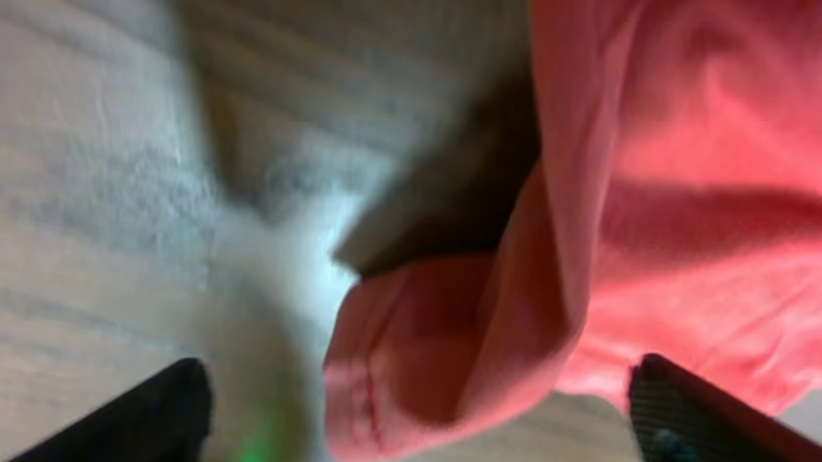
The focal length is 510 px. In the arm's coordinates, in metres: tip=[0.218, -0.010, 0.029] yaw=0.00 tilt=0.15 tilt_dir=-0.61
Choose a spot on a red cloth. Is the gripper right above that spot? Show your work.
Red cloth: at (709, 234)
Spot straight below the gripper: (397, 245)
Offset right in the image ~ 0.082 m
Offset up in the image ~ 0.003 m
Image right, in the arm's axes = (cos(yaw), sin(yaw)) = (cos(0.00), sin(0.00)) = (1.000, 0.000)
Image up, in the arm's axes = (-sin(yaw), cos(yaw)) = (0.000, 1.000)
Move = offset right * image right + offset up * image up = 0.082 * (1.000, 0.000) + 0.003 * (0.000, 1.000) = (0.082, 0.003) m
New position = tip + move = (0.218, -0.010) + (0.082, 0.003) = (0.300, -0.007) m
Length of the move = sqrt(0.082**2 + 0.003**2) = 0.082 m
Lined up (within 0.02 m)? 0.082 >= 0.02, so no
